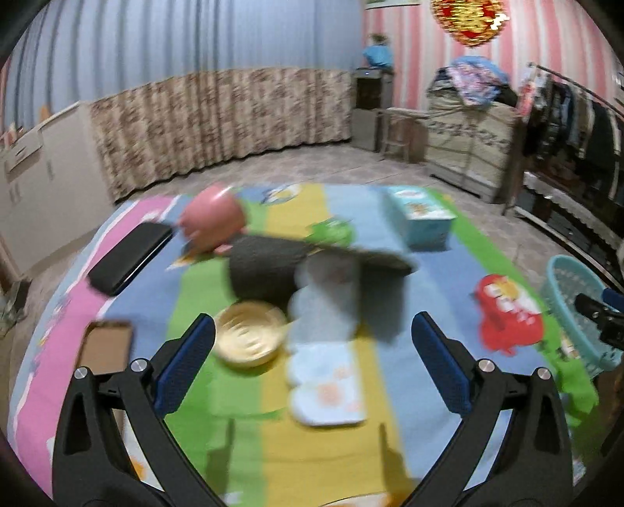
[INFO] distance camera to the spot at (194, 205): 270mm.
[INFO] the spot at (167, 145) camera range: 1731mm.
[INFO] the spot at (320, 317) range from camera: 196mm.
[INFO] far object the spot at (491, 350) vs the spot at (418, 118): The spot at (418, 118).
[INFO] depth offset the spot at (177, 176) relative to the spot at (141, 343): 1832mm.
